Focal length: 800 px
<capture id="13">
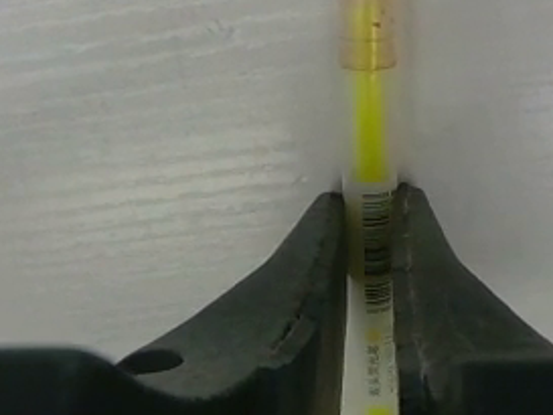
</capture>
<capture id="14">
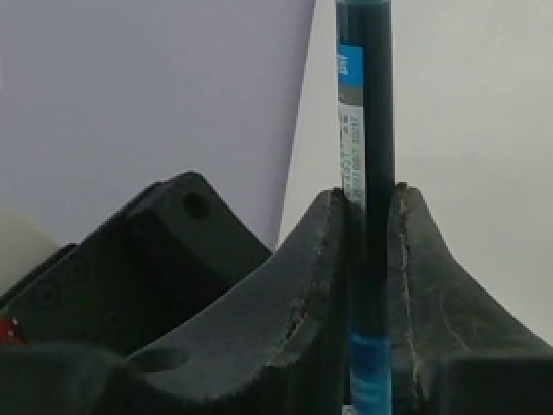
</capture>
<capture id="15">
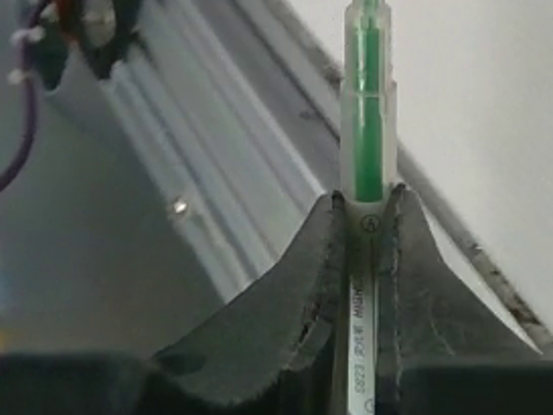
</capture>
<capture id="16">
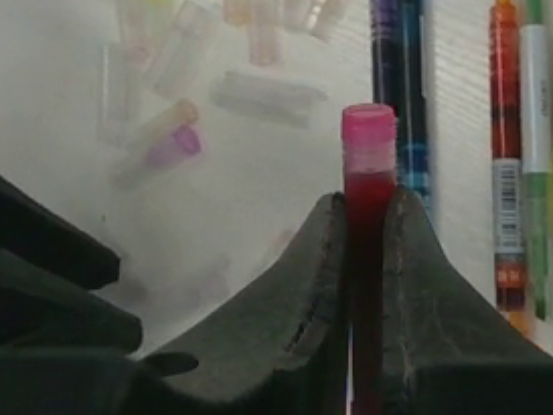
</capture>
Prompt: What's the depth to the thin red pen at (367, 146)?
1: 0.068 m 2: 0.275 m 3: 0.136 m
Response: 3

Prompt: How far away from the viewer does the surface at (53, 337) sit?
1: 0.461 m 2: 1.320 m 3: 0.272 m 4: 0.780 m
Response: 3

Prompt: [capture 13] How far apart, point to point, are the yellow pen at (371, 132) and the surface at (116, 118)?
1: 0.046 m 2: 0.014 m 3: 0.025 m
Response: 1

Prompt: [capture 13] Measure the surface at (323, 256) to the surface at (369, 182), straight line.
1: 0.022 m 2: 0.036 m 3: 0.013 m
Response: 2

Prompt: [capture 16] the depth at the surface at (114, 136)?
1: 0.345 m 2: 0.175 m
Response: 1

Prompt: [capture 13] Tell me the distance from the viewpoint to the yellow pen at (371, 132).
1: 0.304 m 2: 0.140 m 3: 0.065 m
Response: 2

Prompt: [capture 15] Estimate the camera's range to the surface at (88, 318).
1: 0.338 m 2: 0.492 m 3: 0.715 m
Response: 2

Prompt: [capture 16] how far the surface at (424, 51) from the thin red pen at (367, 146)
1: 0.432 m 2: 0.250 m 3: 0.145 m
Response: 3

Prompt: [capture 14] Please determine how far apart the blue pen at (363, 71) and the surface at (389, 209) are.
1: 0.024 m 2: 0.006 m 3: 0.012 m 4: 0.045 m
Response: 1

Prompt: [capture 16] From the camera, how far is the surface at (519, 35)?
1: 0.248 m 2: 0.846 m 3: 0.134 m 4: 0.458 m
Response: 1

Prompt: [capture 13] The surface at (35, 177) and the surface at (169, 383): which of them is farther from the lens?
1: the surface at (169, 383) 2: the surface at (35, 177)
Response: 2

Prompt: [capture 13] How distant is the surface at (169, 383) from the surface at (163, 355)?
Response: 0.011 m

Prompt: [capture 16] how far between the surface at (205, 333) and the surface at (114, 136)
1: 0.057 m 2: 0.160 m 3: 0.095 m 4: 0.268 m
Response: 4

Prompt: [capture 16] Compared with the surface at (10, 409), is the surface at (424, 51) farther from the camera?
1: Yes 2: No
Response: 1

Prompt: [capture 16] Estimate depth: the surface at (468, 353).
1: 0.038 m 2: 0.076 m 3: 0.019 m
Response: 2

